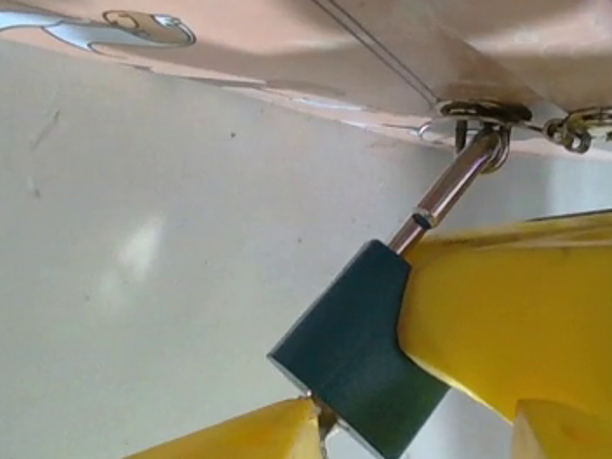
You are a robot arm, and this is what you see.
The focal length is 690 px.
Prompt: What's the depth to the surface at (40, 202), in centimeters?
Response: About 11.1 cm.

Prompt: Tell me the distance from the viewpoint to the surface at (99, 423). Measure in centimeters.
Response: About 12.6 cm.

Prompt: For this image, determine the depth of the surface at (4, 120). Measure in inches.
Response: About 4.1 in.

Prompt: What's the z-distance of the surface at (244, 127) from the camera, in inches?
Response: About 5.8 in.

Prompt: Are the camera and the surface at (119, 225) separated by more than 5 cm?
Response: Yes.

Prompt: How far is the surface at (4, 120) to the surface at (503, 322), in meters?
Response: About 0.077 m.

